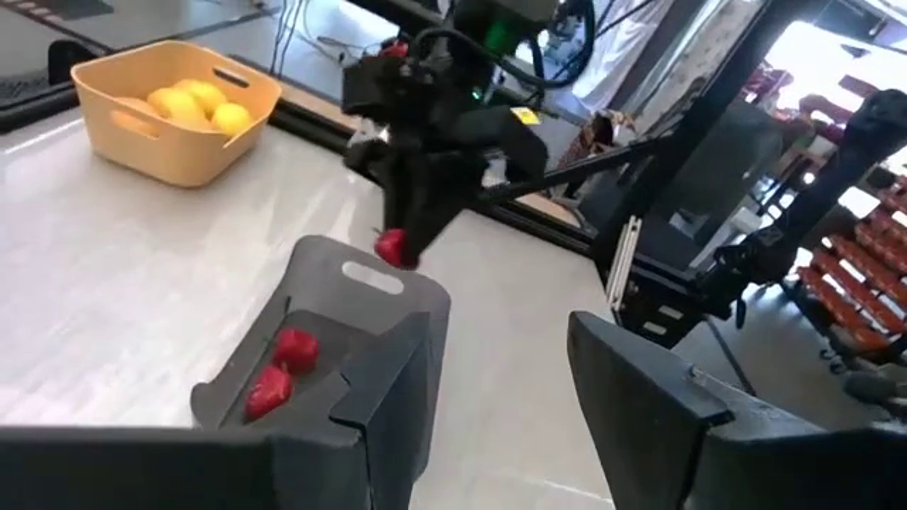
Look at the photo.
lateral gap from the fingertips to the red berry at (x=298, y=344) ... 0.14 m to the left
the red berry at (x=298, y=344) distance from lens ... 0.36 m
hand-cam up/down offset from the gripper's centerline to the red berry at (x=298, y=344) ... 0.13 m down
